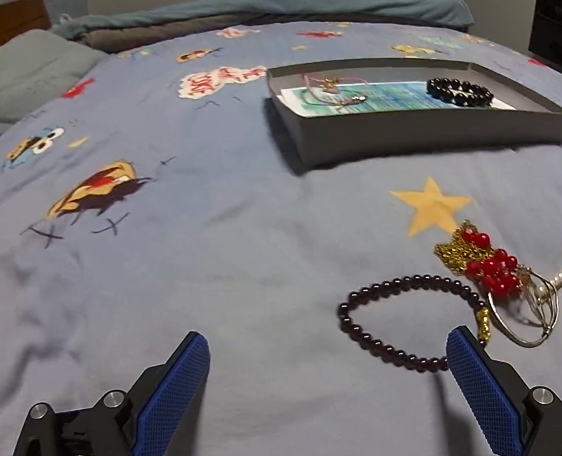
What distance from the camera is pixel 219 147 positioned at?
25.2cm

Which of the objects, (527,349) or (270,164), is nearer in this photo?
(527,349)

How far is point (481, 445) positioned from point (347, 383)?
0.211ft

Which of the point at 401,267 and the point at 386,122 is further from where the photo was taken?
the point at 386,122

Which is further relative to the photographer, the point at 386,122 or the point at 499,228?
the point at 386,122

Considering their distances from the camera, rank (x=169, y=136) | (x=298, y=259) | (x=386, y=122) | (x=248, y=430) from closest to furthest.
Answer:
(x=248, y=430) → (x=298, y=259) → (x=386, y=122) → (x=169, y=136)

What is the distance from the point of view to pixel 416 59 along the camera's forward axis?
1.104ft

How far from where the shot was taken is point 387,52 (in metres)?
0.525

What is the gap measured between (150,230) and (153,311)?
5.4cm

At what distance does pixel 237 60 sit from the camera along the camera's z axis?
0.526m

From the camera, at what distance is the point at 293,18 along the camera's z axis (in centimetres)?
101.6

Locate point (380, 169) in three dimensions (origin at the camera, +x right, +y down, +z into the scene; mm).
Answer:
(65, -39, 193)

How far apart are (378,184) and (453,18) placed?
1379 mm

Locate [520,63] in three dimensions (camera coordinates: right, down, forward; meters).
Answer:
(0.641, -0.487, 0.579)

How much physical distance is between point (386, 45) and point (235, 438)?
750 mm

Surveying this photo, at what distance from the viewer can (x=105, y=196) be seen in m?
0.203

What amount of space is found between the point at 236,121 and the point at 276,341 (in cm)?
22.8

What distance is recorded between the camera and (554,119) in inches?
7.84

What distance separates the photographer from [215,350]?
0.392 feet

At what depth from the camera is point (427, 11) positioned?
0.972 m

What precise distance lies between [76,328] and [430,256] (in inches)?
7.50

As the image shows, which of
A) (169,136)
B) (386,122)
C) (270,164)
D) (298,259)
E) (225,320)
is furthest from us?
(169,136)

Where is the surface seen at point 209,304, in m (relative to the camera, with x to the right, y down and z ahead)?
(-0.033, 0.034, 0.133)
